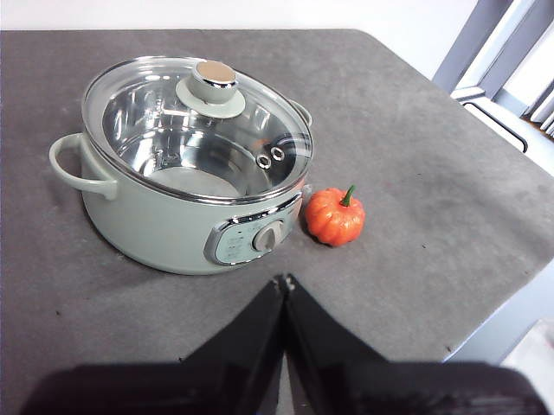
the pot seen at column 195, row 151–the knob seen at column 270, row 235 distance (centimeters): 19.3
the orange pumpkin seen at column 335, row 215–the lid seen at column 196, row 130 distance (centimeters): 20.9
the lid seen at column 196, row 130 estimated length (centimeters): 23.6
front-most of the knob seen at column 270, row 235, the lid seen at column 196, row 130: knob
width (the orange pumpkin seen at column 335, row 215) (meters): 0.083
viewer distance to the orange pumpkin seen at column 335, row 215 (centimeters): 51.6
